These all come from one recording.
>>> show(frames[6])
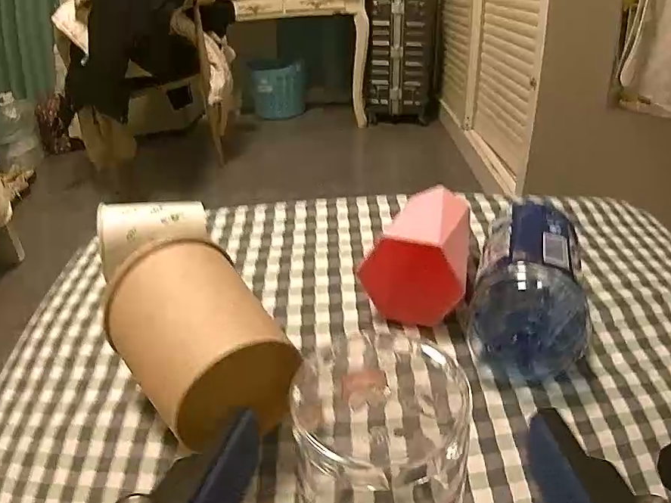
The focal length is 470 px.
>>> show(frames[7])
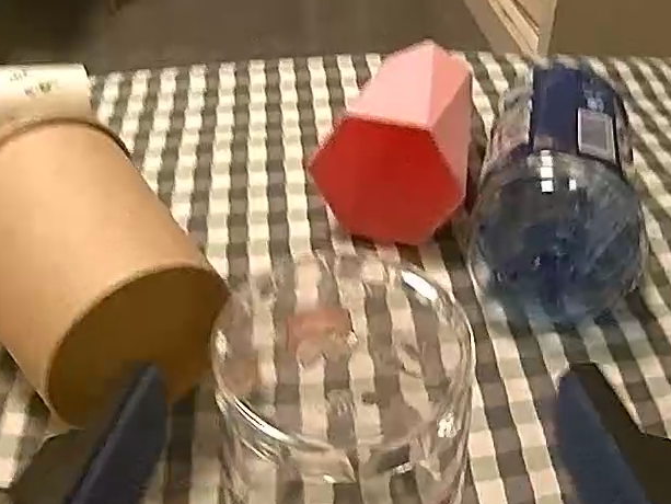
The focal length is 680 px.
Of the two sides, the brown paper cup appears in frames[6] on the left.
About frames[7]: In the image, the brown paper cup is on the left.
